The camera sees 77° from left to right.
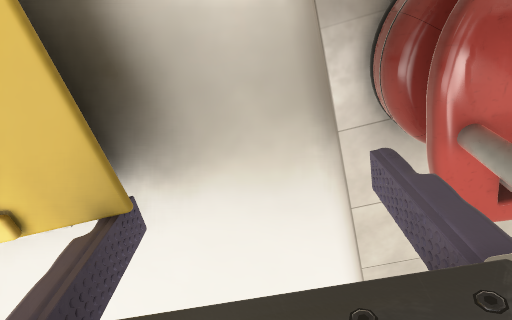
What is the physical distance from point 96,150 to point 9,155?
0.034m

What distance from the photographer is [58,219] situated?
0.136 meters

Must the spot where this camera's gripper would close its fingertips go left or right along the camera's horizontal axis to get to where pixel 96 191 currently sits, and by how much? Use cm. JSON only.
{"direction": "left", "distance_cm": 6.3}

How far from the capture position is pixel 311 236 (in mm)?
198

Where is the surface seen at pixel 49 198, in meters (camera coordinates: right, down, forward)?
(-0.085, 0.016, 0.131)

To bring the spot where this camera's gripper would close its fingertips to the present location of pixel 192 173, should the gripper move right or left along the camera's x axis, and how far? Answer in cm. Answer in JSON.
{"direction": "left", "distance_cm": 3.4}

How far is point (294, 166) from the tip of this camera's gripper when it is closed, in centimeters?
3.4

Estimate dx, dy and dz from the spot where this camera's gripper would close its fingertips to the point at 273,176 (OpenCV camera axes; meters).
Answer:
(0.012, -0.006, 0.026)

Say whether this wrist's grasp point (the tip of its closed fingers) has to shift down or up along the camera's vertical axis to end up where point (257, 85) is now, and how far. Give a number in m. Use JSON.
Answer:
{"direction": "up", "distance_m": 0.051}

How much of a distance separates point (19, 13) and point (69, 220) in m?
0.081

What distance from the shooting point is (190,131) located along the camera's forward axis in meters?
0.166

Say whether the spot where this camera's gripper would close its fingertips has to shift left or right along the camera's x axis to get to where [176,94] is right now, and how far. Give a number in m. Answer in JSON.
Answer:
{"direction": "left", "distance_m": 0.037}

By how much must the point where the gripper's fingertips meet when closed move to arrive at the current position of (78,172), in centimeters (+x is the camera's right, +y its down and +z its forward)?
(-6.8, -1.0, -2.7)

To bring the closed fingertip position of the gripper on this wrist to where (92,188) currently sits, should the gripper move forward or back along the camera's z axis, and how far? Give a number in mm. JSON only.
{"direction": "back", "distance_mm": 23}

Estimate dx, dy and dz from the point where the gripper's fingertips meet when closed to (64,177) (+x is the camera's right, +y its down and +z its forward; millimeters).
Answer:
(-74, -8, -26)

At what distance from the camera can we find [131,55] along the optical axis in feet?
0.487

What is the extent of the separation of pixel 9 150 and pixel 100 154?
0.034m

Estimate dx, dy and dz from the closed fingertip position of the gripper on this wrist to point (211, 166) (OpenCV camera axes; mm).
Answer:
(-23, -11, 24)

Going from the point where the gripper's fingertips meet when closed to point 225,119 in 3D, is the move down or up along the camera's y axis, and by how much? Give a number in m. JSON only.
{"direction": "up", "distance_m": 0.036}

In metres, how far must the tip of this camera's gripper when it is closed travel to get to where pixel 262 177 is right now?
0.028
